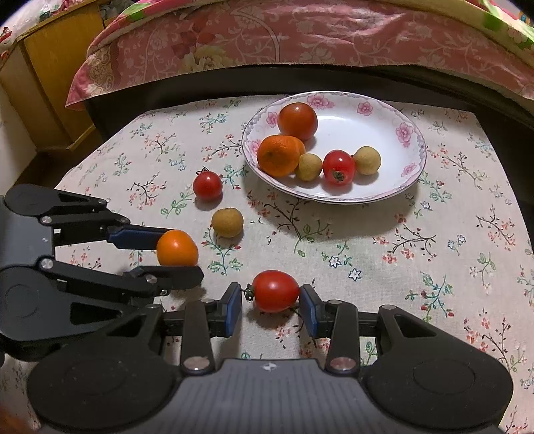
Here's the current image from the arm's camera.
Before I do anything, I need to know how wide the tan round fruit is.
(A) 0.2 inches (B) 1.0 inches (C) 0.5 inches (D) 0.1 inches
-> (B) 1.0 inches
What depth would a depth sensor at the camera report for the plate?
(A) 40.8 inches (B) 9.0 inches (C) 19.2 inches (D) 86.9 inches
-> (B) 9.0 inches
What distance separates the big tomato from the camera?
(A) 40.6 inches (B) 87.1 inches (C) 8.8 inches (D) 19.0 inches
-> (C) 8.8 inches
